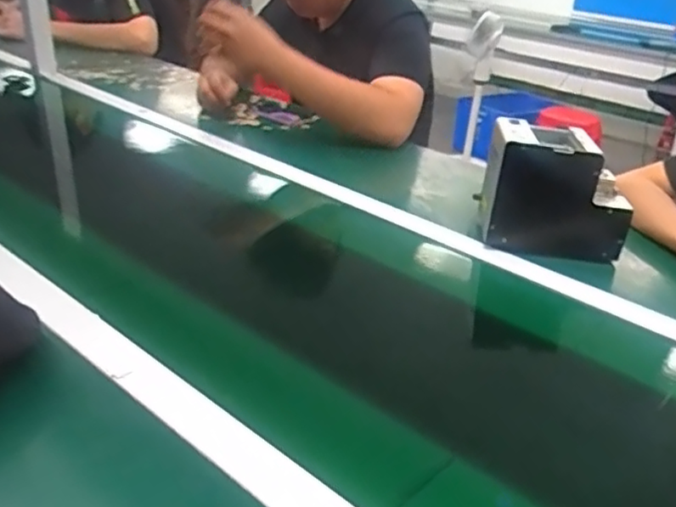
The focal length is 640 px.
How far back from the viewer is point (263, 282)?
161.7 centimetres

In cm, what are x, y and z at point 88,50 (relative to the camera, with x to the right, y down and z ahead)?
(-60.7, -49.9, 168.1)

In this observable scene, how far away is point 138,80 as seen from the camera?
4.874 feet

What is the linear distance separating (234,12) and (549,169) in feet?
1.913

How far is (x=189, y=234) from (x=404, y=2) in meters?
0.871

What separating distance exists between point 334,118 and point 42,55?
0.836 meters

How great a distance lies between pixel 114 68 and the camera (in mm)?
1541

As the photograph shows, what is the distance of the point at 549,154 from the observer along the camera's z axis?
76.7 cm

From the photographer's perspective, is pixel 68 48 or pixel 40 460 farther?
pixel 68 48

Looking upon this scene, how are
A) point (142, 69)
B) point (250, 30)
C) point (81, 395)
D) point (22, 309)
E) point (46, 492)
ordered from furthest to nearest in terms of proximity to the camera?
1. point (142, 69)
2. point (250, 30)
3. point (22, 309)
4. point (81, 395)
5. point (46, 492)

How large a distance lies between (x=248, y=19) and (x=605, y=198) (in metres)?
0.641

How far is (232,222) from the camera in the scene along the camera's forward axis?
126.6 centimetres

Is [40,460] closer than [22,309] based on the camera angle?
Yes

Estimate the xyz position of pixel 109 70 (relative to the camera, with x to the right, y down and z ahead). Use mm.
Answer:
(-510, -415, 1538)

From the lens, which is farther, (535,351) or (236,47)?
(236,47)

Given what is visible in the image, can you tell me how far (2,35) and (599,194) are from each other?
62.61 inches

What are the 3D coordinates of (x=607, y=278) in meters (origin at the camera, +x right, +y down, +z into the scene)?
(0.360, 0.034, 0.820)

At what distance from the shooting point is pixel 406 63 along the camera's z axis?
1.309 metres

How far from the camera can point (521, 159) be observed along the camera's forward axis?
77.3 centimetres

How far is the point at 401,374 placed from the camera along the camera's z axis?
3.812ft

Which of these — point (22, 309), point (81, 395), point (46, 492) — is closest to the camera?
point (46, 492)

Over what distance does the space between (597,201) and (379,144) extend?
1.834ft

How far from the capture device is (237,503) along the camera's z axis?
448mm
